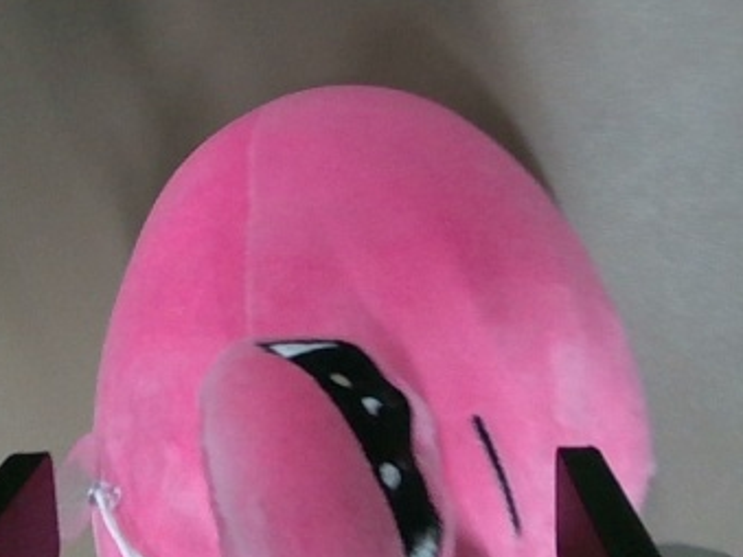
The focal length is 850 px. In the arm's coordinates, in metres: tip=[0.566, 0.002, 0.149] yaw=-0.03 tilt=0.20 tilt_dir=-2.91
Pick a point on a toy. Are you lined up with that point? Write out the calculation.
Toy: at (364, 332)
Going straight down, the gripper lands at: (306, 463)
Offset right in the image ≈ 0.007 m
Offset up in the image ≈ 0.018 m
Image right, in the arm's axes = (cos(yaw), sin(yaw)) = (cos(-0.03), sin(-0.03)) = (1.000, -0.030)
Image up, in the arm's axes = (-sin(yaw), cos(yaw)) = (0.030, 1.000)
Move = offset right · image right + offset up · image up = 0.007 · (1.000, -0.030) + 0.018 · (0.030, 1.000) = (0.008, 0.018) m
New position = tip + move = (0.566, 0.002) + (0.008, 0.018) = (0.574, 0.020) m
Length of the move = √(0.008² + 0.018²) = 0.01970 m
Lined up (within 0.02 m)? 0.01970 < 0.02, so yes
